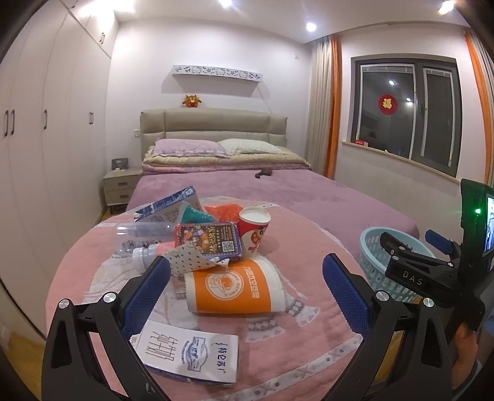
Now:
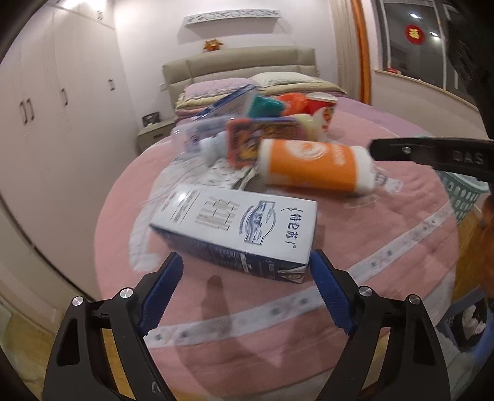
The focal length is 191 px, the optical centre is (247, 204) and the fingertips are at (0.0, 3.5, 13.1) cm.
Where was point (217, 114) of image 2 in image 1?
[155, 216]
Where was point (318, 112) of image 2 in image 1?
[247, 235]
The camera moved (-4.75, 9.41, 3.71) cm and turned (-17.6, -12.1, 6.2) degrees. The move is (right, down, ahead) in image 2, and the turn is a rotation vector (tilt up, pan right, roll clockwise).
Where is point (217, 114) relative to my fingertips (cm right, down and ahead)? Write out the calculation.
Same point in image 1: (155, 216)
Lens distortion: too large to triangulate
Estimated depth ≈ 30.7 cm
Right of the camera ≈ -5.3 cm
Down from the camera ≈ -16.0 cm
Offset = (right, down, depth) - fingertips = (-5.3, -16.0, 30.7) - (0.0, 3.5, 13.1) = (-5.3, -19.5, 17.6) cm
Between the fingers? no
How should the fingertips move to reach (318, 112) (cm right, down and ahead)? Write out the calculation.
Same point in image 1: (247, 235)
Lens distortion: too large to triangulate
Estimated depth ≈ 25.4 cm
Right of the camera ≈ 11.0 cm
Down from the camera ≈ -14.2 cm
Offset = (right, down, depth) - fingertips = (11.0, -14.2, 25.4) - (0.0, 3.5, 13.1) = (11.0, -17.7, 12.3) cm
Between the fingers? no
